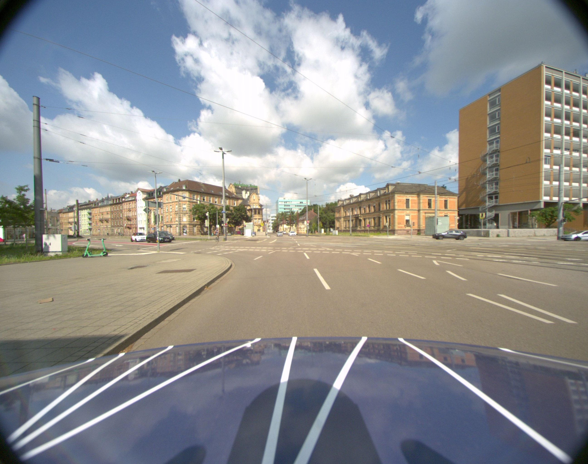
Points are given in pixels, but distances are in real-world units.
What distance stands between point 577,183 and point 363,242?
217 feet

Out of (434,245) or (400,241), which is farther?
(400,241)

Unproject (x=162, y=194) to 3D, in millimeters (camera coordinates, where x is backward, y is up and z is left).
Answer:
(-73259, 13985, 47179)

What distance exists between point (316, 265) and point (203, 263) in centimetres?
600

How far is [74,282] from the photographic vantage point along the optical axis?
715cm

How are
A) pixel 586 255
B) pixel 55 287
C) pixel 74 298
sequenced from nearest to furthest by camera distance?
pixel 74 298, pixel 55 287, pixel 586 255

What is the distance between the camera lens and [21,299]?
547 cm

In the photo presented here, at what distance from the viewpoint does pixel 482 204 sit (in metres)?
57.8

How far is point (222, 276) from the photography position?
7.63 m

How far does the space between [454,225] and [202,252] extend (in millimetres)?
64381

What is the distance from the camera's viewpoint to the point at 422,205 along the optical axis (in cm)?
5263

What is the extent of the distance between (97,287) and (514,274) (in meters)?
14.1

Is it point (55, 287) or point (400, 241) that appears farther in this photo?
point (400, 241)

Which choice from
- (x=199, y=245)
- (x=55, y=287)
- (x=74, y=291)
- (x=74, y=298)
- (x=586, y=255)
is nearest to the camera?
(x=74, y=298)

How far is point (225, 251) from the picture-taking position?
1822cm

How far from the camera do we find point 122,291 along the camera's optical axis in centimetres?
587

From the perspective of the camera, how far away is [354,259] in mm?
11055

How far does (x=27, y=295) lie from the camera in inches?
227

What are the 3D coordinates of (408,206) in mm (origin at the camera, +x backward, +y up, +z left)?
(-53028, 6993, -29152)

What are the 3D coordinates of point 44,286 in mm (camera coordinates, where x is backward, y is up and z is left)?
(-6616, -1677, 8027)

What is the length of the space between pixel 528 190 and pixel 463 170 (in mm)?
17265

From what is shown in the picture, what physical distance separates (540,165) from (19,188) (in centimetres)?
8425

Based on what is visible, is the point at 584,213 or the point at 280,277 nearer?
the point at 280,277
